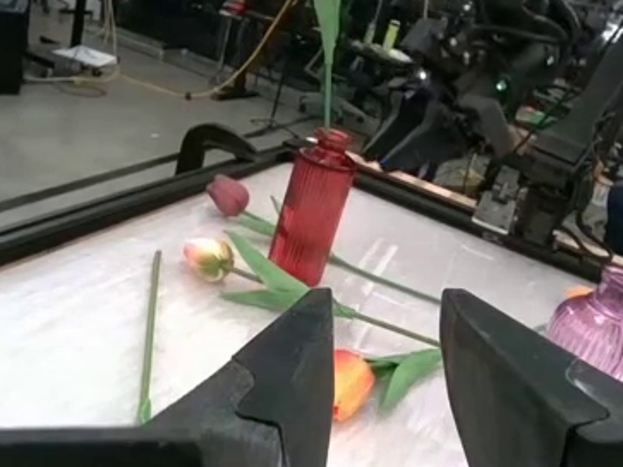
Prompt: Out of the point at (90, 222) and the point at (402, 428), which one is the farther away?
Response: The point at (90, 222).

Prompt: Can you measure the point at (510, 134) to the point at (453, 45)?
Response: Approximately 9.4 cm.

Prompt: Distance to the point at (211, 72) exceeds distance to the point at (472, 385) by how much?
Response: Approximately 496.4 cm.

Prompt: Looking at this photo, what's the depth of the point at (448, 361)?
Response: Approximately 9.7 cm.

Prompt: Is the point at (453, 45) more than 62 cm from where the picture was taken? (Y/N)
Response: N.

